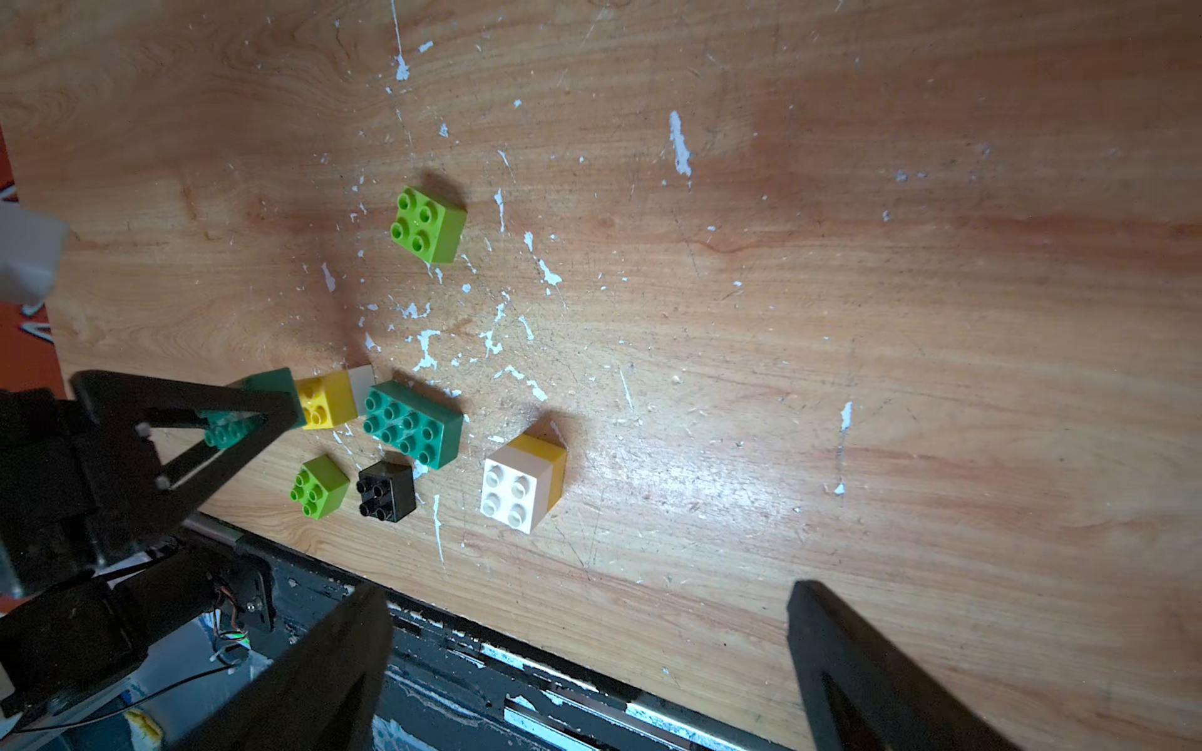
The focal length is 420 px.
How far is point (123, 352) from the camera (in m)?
0.43
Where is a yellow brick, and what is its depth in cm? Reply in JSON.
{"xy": [327, 397], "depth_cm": 27.0}
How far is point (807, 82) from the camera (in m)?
0.17
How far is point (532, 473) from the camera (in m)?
0.22
